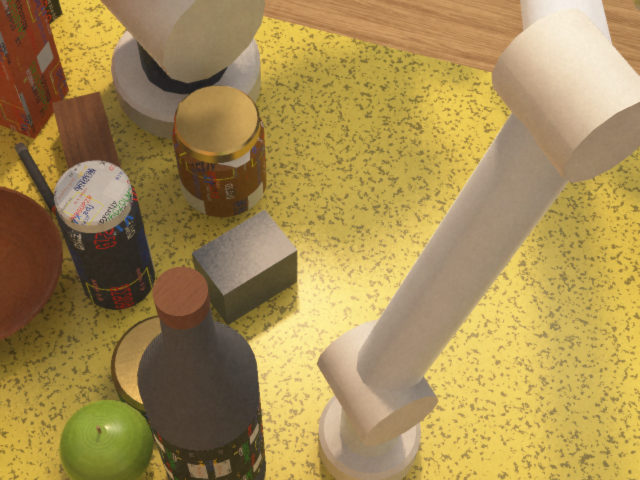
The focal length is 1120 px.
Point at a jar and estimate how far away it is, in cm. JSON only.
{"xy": [220, 151], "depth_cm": 89.4}
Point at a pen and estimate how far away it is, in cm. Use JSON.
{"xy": [36, 176], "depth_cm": 98.6}
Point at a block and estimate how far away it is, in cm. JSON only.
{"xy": [247, 266], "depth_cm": 89.2}
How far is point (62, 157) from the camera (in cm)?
100.7
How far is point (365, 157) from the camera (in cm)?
101.2
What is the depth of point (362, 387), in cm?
74.1
